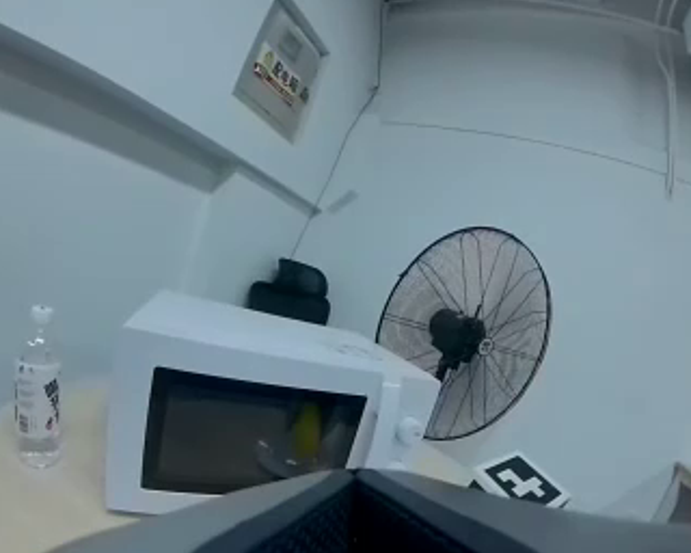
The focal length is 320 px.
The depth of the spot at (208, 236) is 1316 millimetres.
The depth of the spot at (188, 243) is 1295 millimetres.
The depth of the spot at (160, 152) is 1087 millimetres.
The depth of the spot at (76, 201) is 854 millimetres.
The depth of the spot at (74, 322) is 905 millimetres.
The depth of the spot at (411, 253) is 1714 millimetres.
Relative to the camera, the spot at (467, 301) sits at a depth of 1133 millimetres.
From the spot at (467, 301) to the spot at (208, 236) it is 1062 millimetres.
